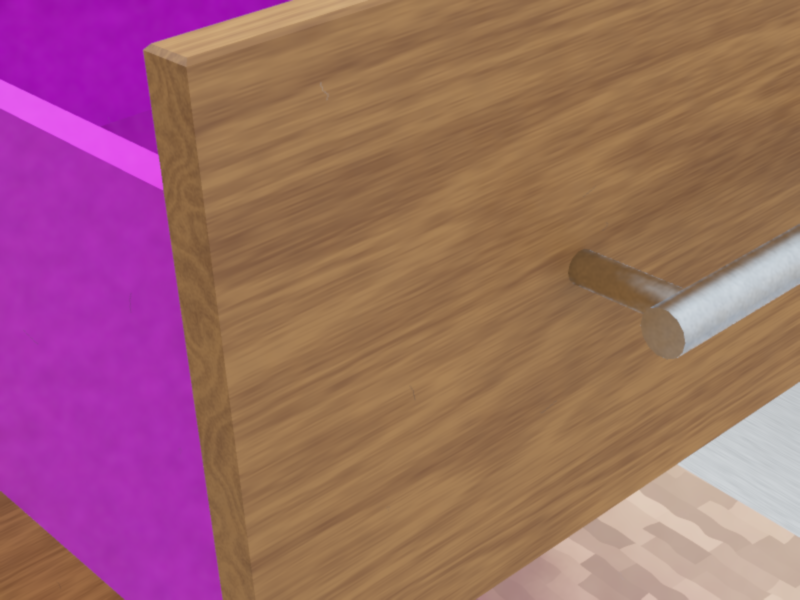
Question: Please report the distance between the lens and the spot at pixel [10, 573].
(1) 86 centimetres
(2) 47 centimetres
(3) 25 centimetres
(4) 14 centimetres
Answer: (2) 47 centimetres

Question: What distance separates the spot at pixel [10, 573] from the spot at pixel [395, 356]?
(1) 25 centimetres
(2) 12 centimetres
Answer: (1) 25 centimetres

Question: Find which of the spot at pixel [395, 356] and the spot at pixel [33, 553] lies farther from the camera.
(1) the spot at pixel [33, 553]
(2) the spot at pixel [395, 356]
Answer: (1) the spot at pixel [33, 553]

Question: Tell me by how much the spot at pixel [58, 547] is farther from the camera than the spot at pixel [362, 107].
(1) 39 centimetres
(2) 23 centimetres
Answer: (2) 23 centimetres

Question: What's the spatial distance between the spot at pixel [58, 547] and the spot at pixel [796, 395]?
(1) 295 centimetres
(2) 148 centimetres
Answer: (2) 148 centimetres

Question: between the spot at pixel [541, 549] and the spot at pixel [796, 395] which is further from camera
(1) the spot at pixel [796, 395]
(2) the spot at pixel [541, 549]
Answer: (1) the spot at pixel [796, 395]

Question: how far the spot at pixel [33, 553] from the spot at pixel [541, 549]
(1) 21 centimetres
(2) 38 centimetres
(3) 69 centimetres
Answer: (1) 21 centimetres

